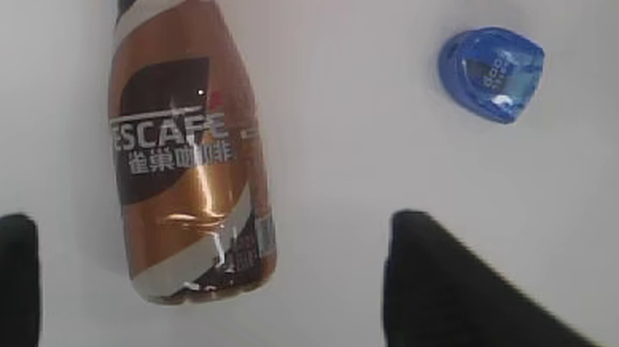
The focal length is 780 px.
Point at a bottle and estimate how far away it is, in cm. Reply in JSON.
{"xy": [201, 239], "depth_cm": 27.6}
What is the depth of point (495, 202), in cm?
35.1
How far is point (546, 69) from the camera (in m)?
0.357
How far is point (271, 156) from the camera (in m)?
0.339
